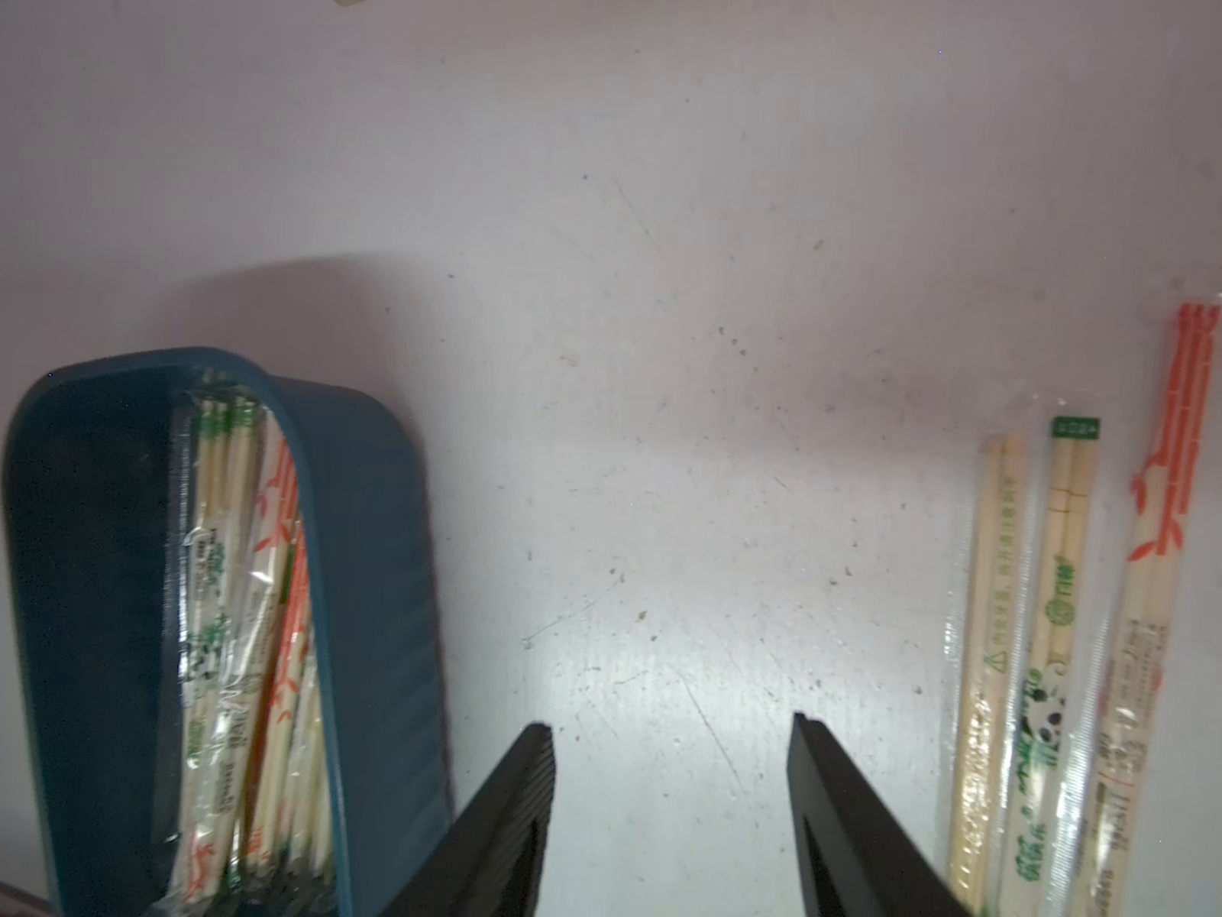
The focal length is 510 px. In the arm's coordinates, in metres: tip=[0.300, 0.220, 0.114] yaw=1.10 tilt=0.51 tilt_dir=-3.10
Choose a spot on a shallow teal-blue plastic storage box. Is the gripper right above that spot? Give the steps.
Shallow teal-blue plastic storage box: at (88, 441)
Spot straight below the gripper: (757, 595)
Error right in the image ≈ -0.291 m
Error up in the image ≈ 0.053 m
Image right, in the arm's axes = (cos(yaw), sin(yaw)) = (cos(1.10), sin(1.10)) = (0.454, 0.891)
Image up, in the arm's axes = (-sin(yaw), cos(yaw)) = (-0.891, 0.454)
Move = error right × image right + error up × image up = -0.291 × (0.454, 0.891) + 0.053 × (-0.891, 0.454) = (-0.179, -0.235) m
Target = tip + move = (0.300, 0.220) + (-0.179, -0.235) = (0.121, -0.015) m
Length of the move = √((-0.179)² + (-0.235)²) = 0.295 m
Lined up (within 0.02 m)? 0.295 ≥ 0.02, so no
